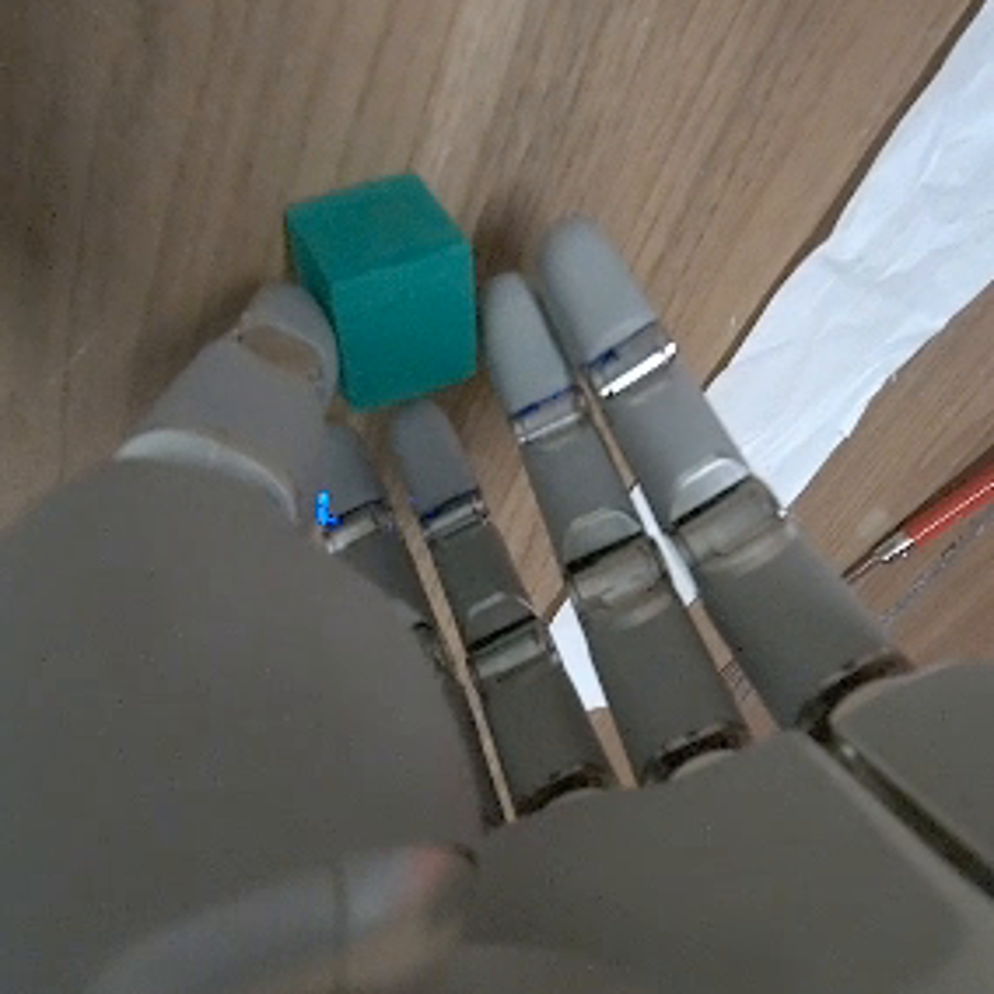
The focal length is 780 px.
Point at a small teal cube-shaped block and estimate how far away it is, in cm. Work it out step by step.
Pixel: (376, 246)
Edge pixels: (328, 310), (471, 262)
Size in pixels = sqrt((471 - 328)^2 + (310 - 262)^2) = 151 px
Actual size: about 2.4 cm
Distance = focal length * actual size / size in pixels = 780 * 2.4 / 151 = 12.4 cm
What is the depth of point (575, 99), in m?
0.146
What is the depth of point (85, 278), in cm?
13.1
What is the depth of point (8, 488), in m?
0.153
